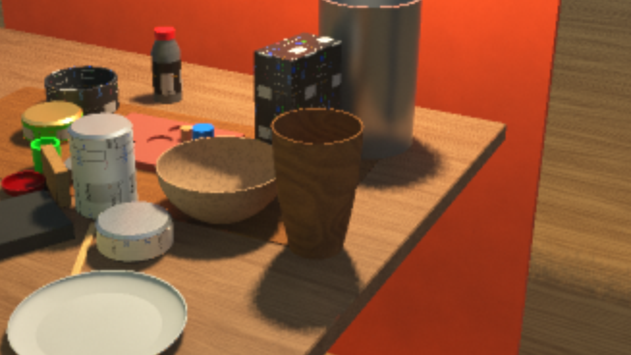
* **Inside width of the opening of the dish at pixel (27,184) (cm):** 5.0
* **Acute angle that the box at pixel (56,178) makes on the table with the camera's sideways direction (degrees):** 63
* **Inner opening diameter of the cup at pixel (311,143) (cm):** 9.3
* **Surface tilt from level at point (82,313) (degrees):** 0
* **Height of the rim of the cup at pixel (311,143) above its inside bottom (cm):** 14.3
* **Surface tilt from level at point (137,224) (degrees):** 1
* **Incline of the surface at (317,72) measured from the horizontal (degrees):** 90
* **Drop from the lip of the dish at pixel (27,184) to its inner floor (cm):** 0.9
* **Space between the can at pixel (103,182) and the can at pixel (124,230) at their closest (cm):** 1.7
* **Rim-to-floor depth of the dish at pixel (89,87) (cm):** 4.4
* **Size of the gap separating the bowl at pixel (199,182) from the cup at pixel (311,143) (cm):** 2.0
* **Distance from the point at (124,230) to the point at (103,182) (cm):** 8.6
